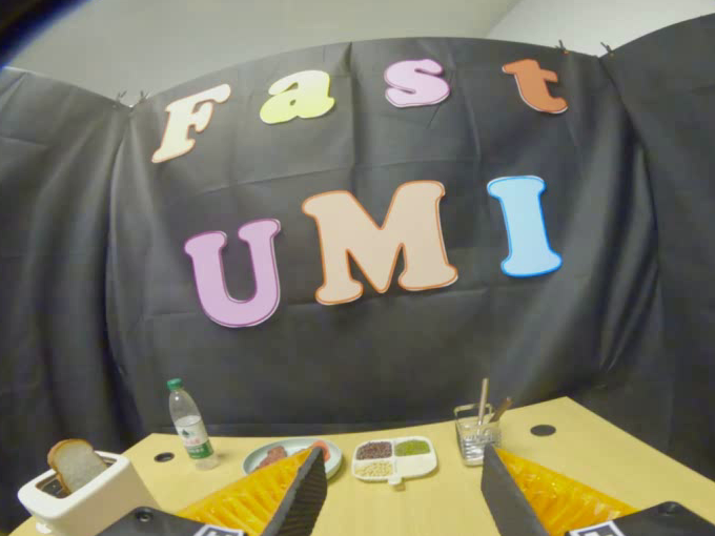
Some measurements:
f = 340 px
<question>Estimate the distance that separates the round plate seen at (333,461) and pixel (567,121).</question>
<answer>around 48.9 in</answer>
<question>For the round plate seen at (333,461) and pixel (361,385), whose distance to the camera is larger?</question>
<answer>pixel (361,385)</answer>
<question>Work out whether pixel (378,473) or pixel (567,121) is the more distant one.</question>
<answer>pixel (567,121)</answer>
